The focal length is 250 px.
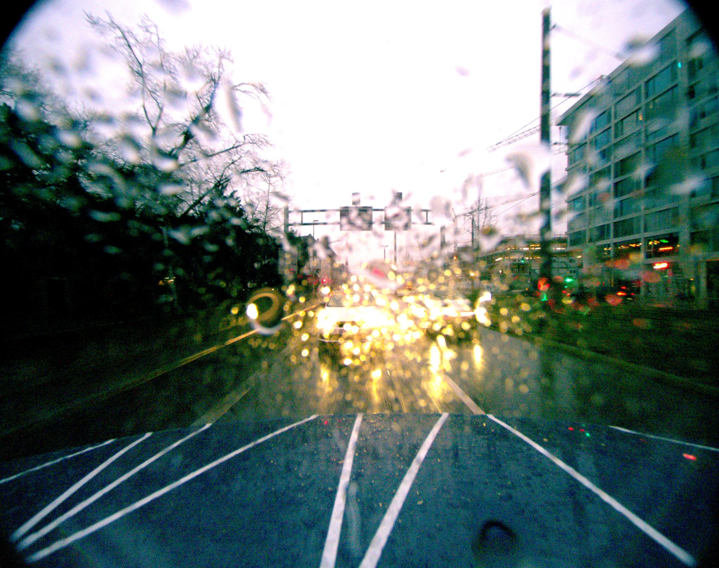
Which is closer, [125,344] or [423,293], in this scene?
[125,344]

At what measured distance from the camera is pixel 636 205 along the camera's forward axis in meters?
36.6

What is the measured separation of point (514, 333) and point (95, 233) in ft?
47.7

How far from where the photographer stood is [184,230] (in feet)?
66.7

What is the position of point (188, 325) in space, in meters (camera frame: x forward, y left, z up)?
(6.78, 4.62, -1.03)

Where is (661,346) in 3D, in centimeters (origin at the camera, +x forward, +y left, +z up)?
(601, -716, -141)

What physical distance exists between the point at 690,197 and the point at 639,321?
117 feet

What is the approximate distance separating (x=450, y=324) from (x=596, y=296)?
1751 cm

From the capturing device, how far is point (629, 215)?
37273mm

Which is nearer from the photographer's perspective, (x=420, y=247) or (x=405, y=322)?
(x=405, y=322)

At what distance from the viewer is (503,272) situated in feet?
260

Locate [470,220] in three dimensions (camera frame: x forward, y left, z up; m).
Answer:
(12.49, -5.42, 3.29)

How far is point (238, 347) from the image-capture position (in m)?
7.30

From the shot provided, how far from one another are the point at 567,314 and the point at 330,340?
39.6 ft

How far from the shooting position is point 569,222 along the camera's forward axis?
4839 cm

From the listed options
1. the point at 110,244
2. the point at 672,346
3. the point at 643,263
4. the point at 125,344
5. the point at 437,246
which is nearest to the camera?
the point at 125,344

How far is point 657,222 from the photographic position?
3394 cm

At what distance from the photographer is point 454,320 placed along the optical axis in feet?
27.5

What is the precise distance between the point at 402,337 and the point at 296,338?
340 centimetres

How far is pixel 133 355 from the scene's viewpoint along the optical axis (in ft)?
16.9

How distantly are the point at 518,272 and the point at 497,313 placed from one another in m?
78.1

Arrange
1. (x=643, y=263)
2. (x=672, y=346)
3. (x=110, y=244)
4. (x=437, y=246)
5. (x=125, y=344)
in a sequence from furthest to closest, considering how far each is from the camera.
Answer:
1. (x=643, y=263)
2. (x=437, y=246)
3. (x=110, y=244)
4. (x=672, y=346)
5. (x=125, y=344)

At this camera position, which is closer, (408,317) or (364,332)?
(364,332)
